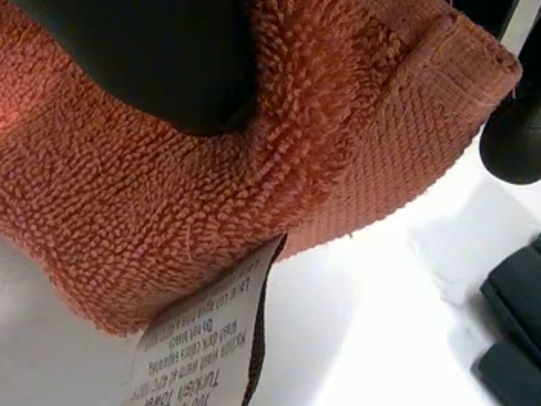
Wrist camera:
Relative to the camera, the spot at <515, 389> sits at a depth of 0.298 metres.
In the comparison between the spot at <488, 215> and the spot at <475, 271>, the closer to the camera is the spot at <475, 271>.
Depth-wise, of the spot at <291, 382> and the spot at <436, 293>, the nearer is the spot at <291, 382>.
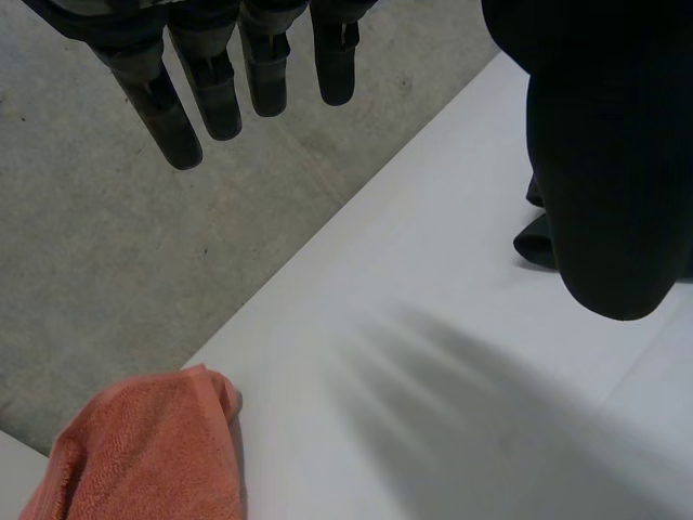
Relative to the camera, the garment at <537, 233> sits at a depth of 0.268 metres.
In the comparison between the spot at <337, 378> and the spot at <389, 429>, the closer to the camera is the spot at <389, 429>.
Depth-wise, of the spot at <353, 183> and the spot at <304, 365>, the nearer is the spot at <304, 365>.
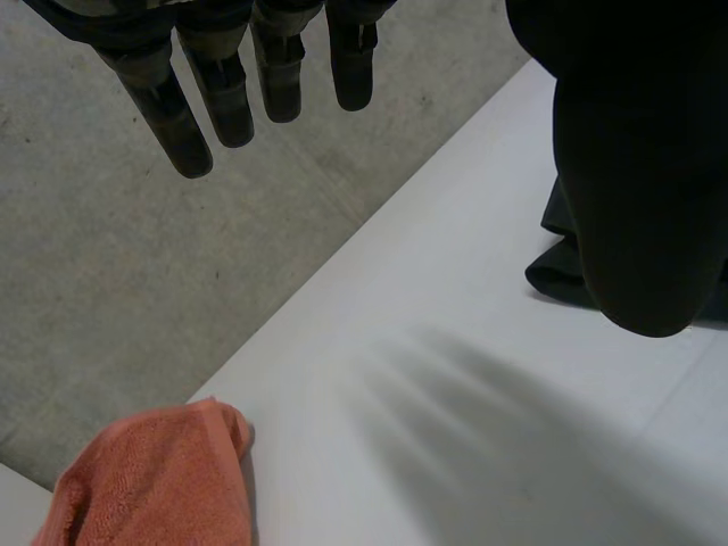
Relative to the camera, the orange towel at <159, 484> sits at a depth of 0.304 metres.
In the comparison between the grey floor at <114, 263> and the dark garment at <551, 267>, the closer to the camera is the dark garment.
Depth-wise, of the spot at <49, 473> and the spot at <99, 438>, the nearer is the spot at <99, 438>.
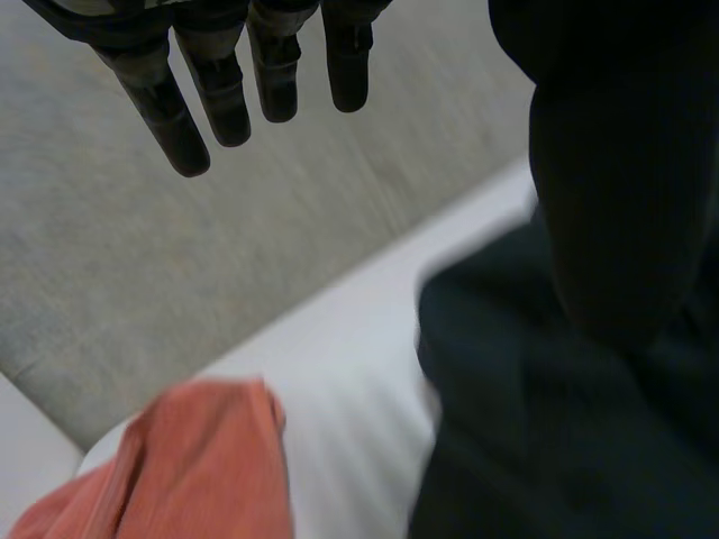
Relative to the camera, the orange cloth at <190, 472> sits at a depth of 0.299 metres.
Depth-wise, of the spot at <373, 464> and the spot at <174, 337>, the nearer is the spot at <373, 464>.
